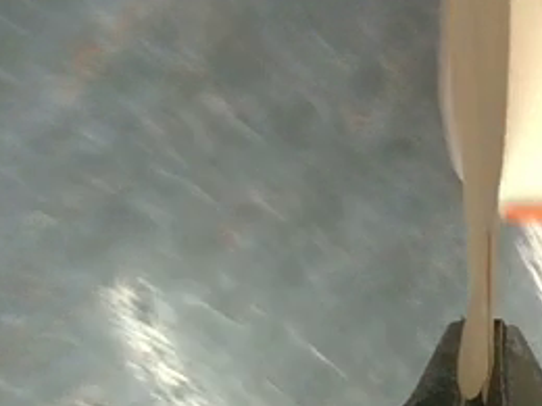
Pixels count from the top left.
Estimate the camera's range to the surface at (395,361). Report lengths in inches.

14.6

Estimate how far the surface at (324,46) lies from the surface at (390,98) in the physical scene. Report lengths in inches.

1.3

What distance separates the surface at (305,11) from the camera in inches?

14.3

Now find how far the surface at (455,259) is from the surface at (305,11). Report lengths in inches.

4.5

